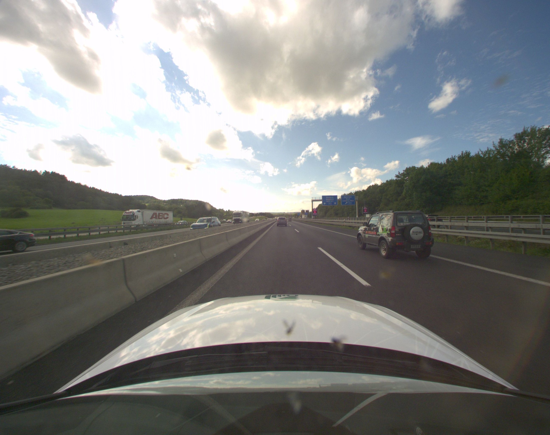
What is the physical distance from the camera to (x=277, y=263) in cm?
686

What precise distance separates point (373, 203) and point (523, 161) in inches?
1628

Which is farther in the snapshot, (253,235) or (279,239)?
(253,235)

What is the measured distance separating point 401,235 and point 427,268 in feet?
3.74

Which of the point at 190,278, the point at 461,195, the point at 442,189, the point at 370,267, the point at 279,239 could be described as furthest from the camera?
the point at 442,189

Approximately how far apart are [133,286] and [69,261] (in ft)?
5.43

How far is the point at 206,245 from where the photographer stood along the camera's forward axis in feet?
25.7

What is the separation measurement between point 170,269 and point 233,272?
5.28ft

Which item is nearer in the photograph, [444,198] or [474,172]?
[474,172]

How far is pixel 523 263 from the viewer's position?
20.8ft

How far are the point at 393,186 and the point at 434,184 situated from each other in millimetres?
22210

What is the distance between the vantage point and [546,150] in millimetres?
27303

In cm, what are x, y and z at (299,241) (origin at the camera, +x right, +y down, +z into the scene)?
(129, 158, 1289)

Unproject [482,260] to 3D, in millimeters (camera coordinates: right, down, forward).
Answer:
(6724, 1449, 6797)

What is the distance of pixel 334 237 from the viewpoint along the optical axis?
15878mm

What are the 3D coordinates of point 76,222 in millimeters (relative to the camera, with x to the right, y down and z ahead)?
(-71123, 2179, 72351)

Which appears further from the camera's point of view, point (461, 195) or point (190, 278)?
point (461, 195)

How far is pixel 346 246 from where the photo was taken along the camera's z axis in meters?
10.6

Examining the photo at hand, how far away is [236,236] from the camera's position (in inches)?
505

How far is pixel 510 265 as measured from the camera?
6237 mm

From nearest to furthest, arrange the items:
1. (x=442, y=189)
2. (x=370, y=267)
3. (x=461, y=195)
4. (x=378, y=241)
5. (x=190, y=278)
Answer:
(x=190, y=278)
(x=370, y=267)
(x=378, y=241)
(x=461, y=195)
(x=442, y=189)

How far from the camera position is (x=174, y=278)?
511 cm

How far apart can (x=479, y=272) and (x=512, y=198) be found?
118 feet
